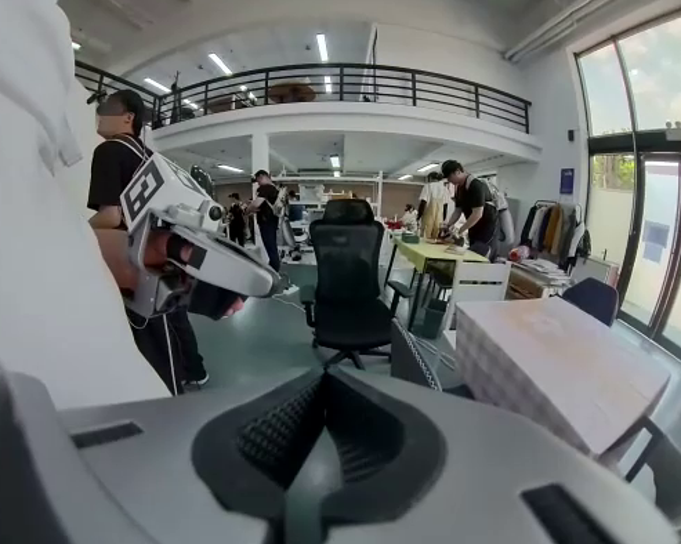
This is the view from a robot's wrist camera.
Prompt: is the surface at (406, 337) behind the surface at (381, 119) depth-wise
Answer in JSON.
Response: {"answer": false}

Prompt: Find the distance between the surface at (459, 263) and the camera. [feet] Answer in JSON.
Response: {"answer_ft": 3.5}

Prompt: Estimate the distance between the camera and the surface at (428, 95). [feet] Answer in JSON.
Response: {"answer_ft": 9.6}

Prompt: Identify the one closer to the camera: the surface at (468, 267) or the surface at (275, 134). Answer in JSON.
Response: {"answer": "surface at (468, 267)"}

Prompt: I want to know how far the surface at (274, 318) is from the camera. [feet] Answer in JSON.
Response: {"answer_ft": 6.8}

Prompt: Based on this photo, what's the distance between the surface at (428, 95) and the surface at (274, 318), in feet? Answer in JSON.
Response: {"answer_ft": 14.3}

